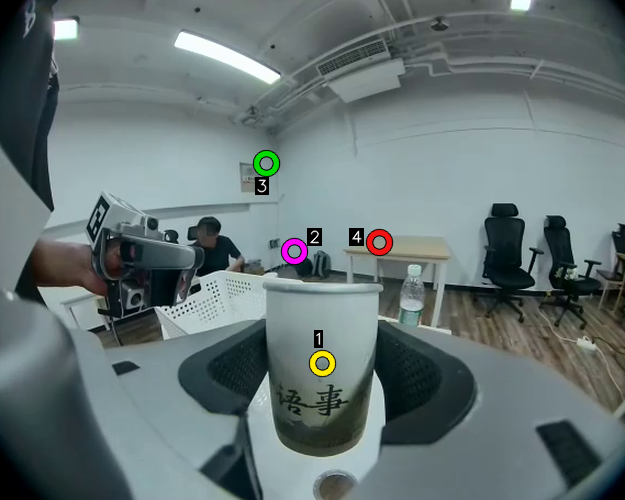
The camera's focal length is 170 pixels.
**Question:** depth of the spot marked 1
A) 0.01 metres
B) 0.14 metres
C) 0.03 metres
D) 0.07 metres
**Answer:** D)

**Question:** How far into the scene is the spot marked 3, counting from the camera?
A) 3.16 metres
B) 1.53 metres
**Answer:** A)

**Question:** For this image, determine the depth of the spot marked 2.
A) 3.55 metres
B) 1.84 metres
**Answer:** A)

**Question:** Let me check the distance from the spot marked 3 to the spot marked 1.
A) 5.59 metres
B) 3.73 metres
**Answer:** B)

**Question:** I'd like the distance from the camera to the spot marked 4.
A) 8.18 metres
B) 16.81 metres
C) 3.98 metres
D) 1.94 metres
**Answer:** D)

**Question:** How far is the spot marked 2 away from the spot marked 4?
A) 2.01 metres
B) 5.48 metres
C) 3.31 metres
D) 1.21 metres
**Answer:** A)

